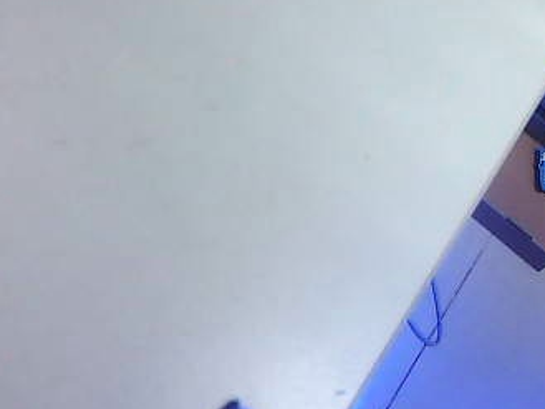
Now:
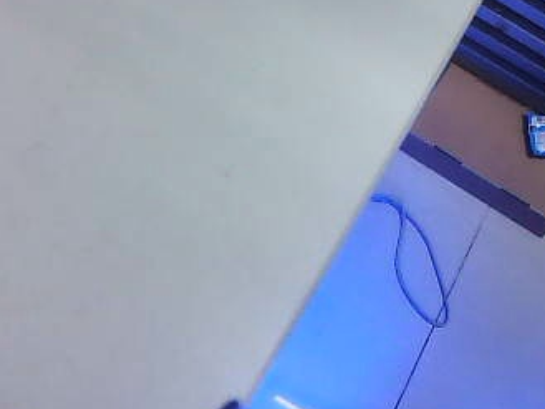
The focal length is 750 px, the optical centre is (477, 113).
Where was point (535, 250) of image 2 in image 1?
[532, 283]
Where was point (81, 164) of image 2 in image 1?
[246, 128]
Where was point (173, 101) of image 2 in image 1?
[322, 84]
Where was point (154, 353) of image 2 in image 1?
[303, 305]
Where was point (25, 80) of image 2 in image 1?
[201, 46]
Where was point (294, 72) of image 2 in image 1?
[422, 72]
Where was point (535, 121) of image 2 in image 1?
out of view
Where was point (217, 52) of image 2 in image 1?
[360, 45]
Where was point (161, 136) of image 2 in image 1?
[312, 113]
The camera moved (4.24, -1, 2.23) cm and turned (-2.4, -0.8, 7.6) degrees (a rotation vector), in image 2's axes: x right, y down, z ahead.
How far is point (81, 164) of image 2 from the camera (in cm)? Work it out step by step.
In image 1: (246, 128)
Lens distortion: small
Without the rotation = (246, 128) rotated by (2.4, 0.8, -7.6) degrees = (259, 126)
Shift in x = 259 − 81 = 178 px
Pixels from centre = 259 − 477 = -218 px
Depth = (focal length × move right − pixels from centre × move ahead) ÷ shift = (750 × 4.24 − (-218) × 2.23) ÷ 178 = (3180 − (-486.14)) ÷ 178 = 3666.14 ÷ 178 = 20.6 cm
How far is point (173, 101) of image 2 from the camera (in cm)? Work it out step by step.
In image 1: (322, 84)
Lens distortion: small
Without the rotation = (322, 84) rotated by (2.4, 0.8, -7.6) degrees = (328, 73)
Shift in x = 328 − 173 = 155 px
Pixels from centre = 328 − 477 = -149 px
Depth = (focal length × move right − pixels from centre × move ahead) ÷ shift = (750 × 4.24 − (-149) × 2.23) ÷ 155 = (3180 − (-332.27)) ÷ 155 = 3512.27 ÷ 155 = 22.7 cm
